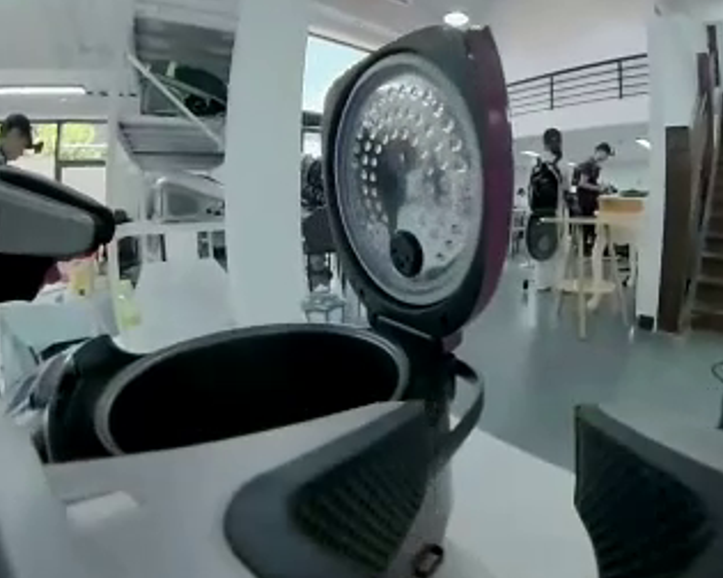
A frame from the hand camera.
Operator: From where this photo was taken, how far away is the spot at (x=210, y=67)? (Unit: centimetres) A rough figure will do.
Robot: 143 centimetres
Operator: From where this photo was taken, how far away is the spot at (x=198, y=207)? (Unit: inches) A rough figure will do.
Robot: 68 inches
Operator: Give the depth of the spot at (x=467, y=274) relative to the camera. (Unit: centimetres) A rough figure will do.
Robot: 26 centimetres
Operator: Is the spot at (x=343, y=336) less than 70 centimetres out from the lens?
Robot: Yes
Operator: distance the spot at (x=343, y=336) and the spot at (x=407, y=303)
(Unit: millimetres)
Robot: 79 millimetres
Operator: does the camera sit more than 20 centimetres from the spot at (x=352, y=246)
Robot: Yes
